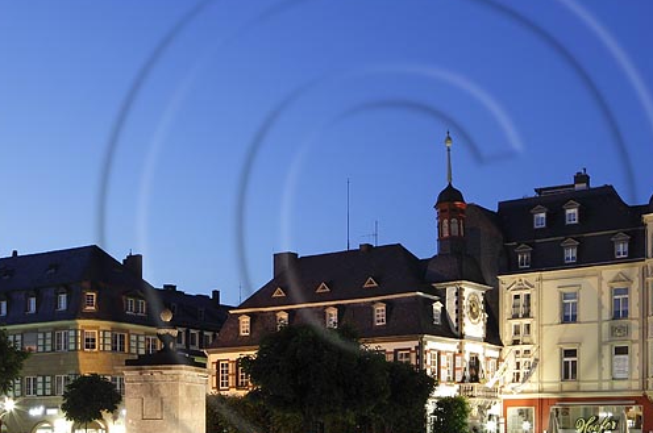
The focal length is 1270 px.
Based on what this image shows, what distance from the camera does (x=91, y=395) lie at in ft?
262

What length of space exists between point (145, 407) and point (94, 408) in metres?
40.4

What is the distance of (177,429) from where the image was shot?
4040 centimetres

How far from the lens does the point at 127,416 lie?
4164 cm

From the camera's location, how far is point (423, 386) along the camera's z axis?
2623 inches

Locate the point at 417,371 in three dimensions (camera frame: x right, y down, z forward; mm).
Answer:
(4904, 8315, 67506)

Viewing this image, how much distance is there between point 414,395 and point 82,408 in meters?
24.8

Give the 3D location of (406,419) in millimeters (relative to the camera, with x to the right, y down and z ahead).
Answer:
(4199, 10670, 66405)

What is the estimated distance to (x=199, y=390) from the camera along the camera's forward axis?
41.1 metres

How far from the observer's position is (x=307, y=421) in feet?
117

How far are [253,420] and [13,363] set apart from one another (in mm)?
31005

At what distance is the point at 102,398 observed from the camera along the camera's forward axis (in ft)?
264

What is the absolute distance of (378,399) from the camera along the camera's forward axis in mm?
36983

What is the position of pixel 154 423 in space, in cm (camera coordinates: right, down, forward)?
(-545, 657, 4050)

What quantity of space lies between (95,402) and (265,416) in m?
15.4

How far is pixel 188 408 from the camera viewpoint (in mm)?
40669
